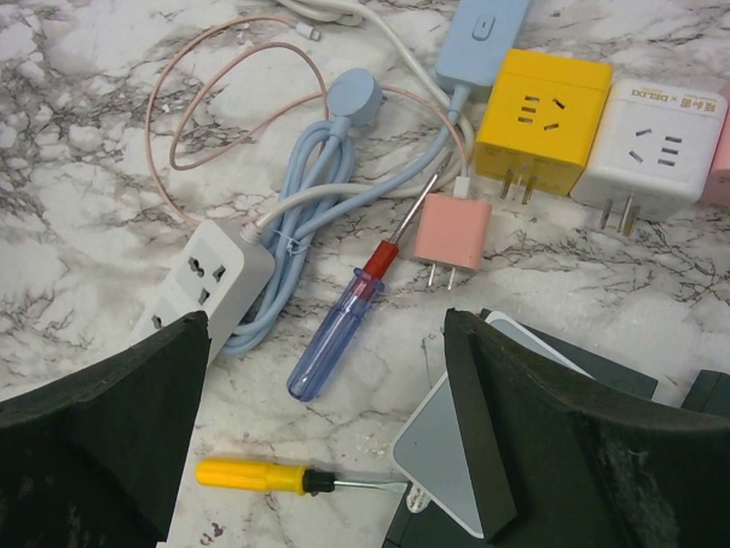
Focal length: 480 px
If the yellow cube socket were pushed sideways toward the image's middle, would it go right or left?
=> left
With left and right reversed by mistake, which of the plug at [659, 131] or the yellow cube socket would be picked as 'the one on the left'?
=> the plug
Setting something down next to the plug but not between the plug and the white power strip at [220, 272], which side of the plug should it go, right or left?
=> right
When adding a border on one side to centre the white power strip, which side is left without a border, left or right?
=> right
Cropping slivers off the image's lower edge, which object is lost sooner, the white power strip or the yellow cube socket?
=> the white power strip
